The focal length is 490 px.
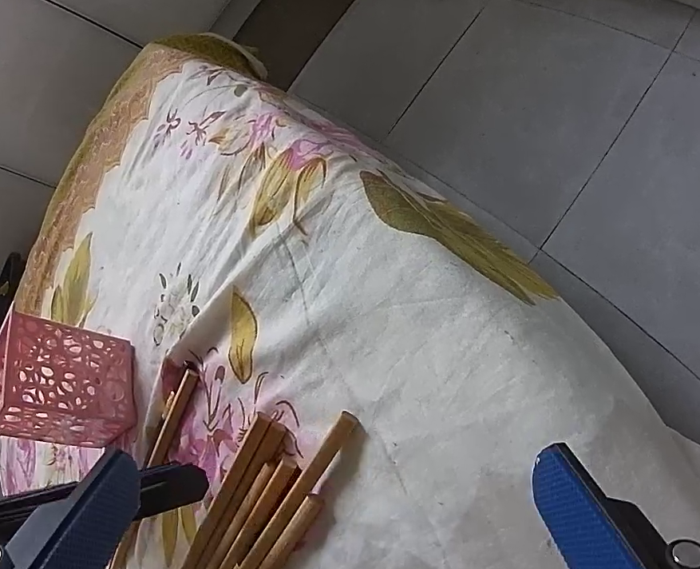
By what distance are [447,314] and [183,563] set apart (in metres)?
0.197

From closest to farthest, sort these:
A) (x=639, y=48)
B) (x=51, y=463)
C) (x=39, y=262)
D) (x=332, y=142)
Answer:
(x=332, y=142) → (x=51, y=463) → (x=639, y=48) → (x=39, y=262)

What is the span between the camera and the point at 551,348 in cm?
15.7

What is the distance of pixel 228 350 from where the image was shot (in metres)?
0.262

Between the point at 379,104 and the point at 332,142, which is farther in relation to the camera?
the point at 379,104

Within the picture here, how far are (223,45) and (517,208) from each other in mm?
452

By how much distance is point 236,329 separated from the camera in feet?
0.863

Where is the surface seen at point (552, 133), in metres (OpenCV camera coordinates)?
(0.233, -0.176, 0.516)

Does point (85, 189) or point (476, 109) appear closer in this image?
point (85, 189)

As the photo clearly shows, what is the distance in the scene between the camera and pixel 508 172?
54.5 centimetres

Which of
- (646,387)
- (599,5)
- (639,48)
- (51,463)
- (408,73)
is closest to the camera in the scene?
(646,387)

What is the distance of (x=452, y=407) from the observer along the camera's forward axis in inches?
6.50

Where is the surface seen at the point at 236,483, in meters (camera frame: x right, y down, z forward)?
(-0.056, 0.097, 0.224)

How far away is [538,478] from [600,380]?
0.059 meters

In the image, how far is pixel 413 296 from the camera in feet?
0.625

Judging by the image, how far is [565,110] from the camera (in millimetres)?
512

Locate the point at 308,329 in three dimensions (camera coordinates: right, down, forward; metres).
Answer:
(-0.019, 0.020, 0.221)

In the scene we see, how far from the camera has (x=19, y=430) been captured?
28.3cm

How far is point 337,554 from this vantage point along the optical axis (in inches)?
7.00

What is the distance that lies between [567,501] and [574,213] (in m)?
0.447

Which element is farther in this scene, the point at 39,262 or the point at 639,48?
the point at 39,262

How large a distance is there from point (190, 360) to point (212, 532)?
10.4 cm

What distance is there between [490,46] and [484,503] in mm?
630
